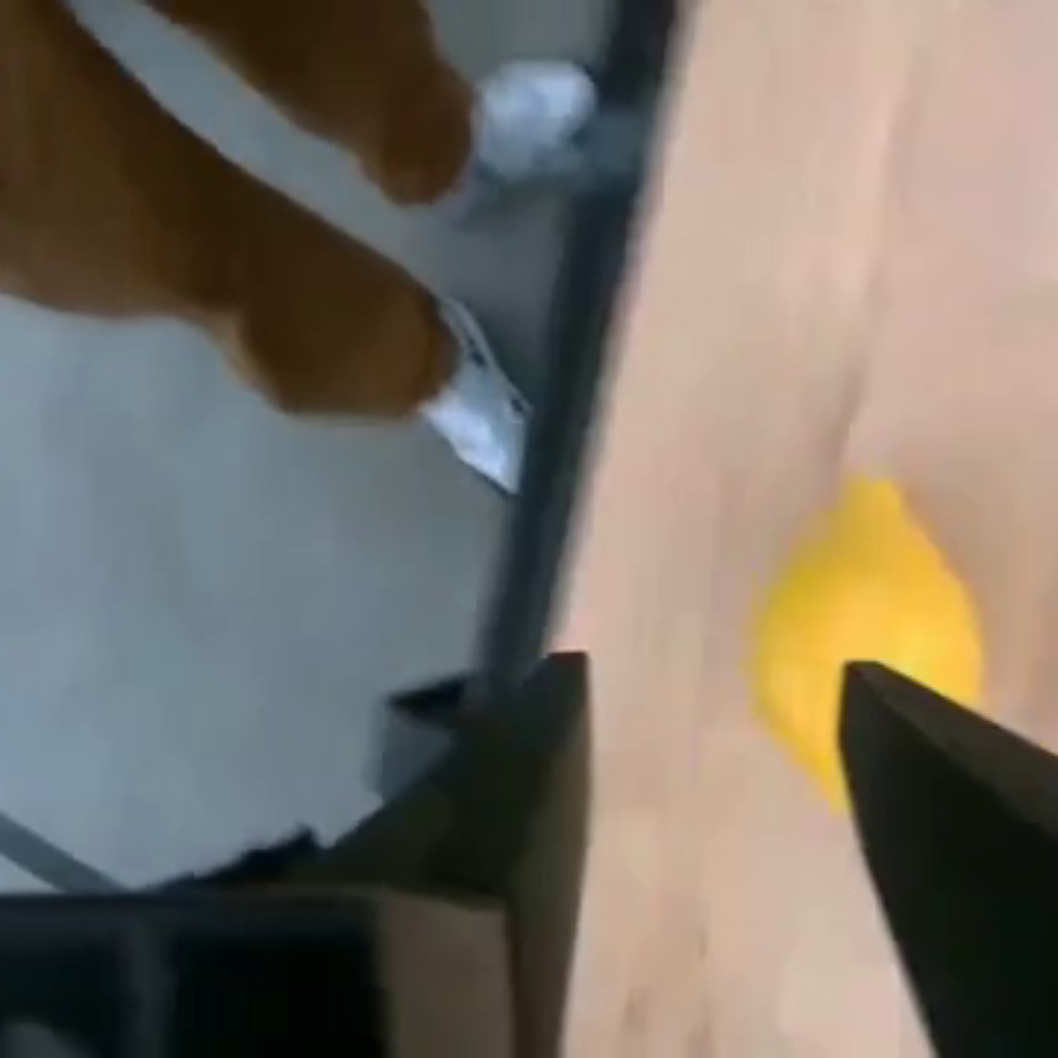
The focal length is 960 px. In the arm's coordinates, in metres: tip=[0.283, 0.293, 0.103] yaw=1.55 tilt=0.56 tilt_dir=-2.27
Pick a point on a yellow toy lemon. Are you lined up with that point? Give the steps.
Yellow toy lemon: pixel (868, 601)
Going straight down, the gripper lands at: (841, 634)
Offset right in the image ~ 0.005 m
Offset up in the image ~ 0.006 m
Image right, in the arm's axes = (cos(yaw), sin(yaw)) = (cos(1.55), sin(1.55)) = (0.021, 1.000)
Image up, in the arm's axes = (-sin(yaw), cos(yaw)) = (-1.000, 0.021)
Move = offset right * image right + offset up * image up = 0.005 * (0.021, 1.000) + 0.006 * (-1.000, 0.021) = (-0.006, 0.005) m
Goal = tip + move = (0.283, 0.293) + (-0.006, 0.005) = (0.277, 0.298) m
Length of the move = sqrt((-0.006)**2 + 0.005**2) = 0.008 m
Lined up (within 0.02 m)? 0.008 < 0.02, so yes
